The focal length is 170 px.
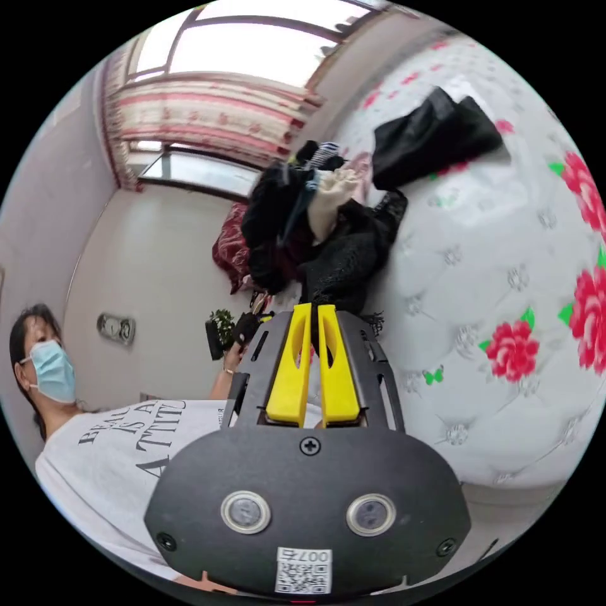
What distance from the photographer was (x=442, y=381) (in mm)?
215

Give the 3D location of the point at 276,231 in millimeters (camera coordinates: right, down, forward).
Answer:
(-119, -353, 759)

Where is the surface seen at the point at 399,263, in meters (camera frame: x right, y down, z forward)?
(0.222, -0.102, 0.359)

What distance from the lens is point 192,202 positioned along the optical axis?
1.95 metres

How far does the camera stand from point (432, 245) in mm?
285

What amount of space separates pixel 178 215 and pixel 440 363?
287.0 centimetres

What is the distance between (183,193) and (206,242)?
97.6 cm

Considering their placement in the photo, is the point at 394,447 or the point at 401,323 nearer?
the point at 394,447

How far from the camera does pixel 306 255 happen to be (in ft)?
2.62

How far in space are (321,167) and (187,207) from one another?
7.319ft

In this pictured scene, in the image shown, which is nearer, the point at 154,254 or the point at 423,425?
the point at 423,425

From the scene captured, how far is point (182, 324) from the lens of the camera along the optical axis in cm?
174.1

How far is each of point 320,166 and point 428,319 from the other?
2.692 ft

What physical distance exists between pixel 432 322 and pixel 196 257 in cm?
236.9

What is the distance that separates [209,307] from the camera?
1.90 meters

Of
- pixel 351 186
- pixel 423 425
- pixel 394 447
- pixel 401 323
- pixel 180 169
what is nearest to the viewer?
pixel 394 447

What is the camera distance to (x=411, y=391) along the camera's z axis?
0.26 metres

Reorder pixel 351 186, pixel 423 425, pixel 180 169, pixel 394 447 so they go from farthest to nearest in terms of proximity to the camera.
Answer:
pixel 180 169 > pixel 351 186 > pixel 423 425 > pixel 394 447

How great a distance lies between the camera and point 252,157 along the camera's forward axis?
4.998ft

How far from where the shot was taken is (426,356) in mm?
256

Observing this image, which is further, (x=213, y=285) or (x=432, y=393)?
(x=213, y=285)

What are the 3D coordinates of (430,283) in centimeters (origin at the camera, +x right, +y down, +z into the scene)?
(24.2, -4.8, 27.9)

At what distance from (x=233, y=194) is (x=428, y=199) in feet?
6.76
